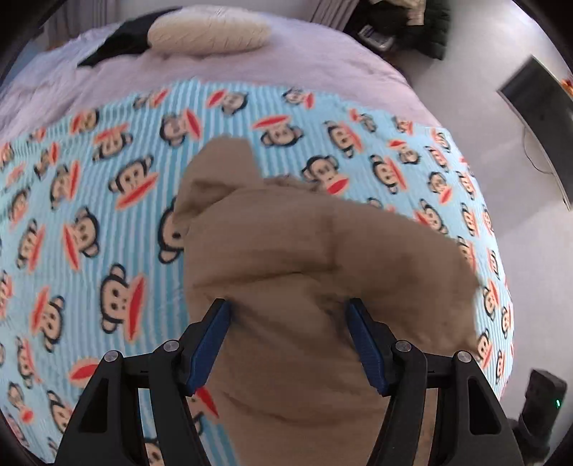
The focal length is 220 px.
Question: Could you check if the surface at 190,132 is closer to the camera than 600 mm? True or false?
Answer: true

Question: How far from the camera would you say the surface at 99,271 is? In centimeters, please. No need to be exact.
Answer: roughly 19 cm

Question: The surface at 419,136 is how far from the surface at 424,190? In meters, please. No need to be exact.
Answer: roughly 0.20 m

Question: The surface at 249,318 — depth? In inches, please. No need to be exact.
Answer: roughly 5 in

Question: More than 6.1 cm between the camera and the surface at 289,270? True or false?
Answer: true

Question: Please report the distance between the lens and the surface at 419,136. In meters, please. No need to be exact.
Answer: roughly 0.45 m

